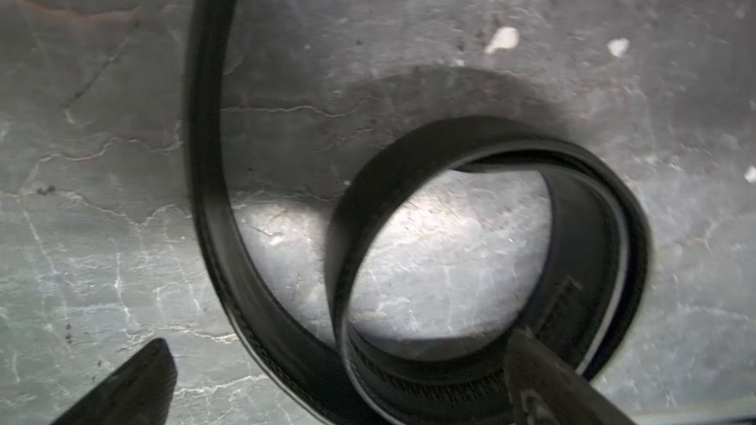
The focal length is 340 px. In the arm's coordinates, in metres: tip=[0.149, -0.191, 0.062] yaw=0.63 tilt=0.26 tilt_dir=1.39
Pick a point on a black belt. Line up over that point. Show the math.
Black belt: at (380, 396)
Going straight down, the gripper lands at: (317, 264)
Offset right in the picture ≈ 0.021 m
Offset up in the picture ≈ -0.045 m
Picture right, in the arm's axes = (cos(yaw), sin(yaw)) = (cos(0.63), sin(0.63)) = (0.808, 0.589)
Picture up, in the arm's axes = (-sin(yaw), cos(yaw)) = (-0.589, 0.808)
Move = offset right * picture right + offset up * picture up = 0.021 * (0.808, 0.589) + (-0.045) * (-0.589, 0.808) = (0.043, -0.024) m
New position = tip + move = (0.149, -0.191) + (0.043, -0.024) = (0.192, -0.215) m
Distance to move = sqrt(0.043^2 + (-0.024)^2) = 0.049 m
Lined up to begin with (within 0.02 m)? 0.049 >= 0.02, so no
